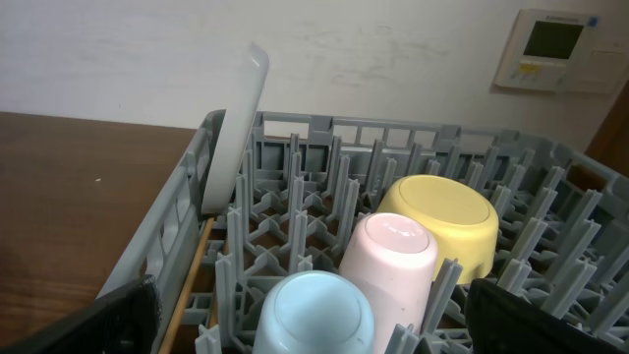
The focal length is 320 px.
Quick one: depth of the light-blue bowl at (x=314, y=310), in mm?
161 mm

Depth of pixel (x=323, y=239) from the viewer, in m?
0.359 m

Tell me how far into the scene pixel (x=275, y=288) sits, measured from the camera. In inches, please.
6.7 in

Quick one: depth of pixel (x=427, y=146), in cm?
47.1 cm

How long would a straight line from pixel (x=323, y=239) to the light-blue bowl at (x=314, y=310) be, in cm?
19.9 cm

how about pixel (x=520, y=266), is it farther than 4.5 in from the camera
Yep

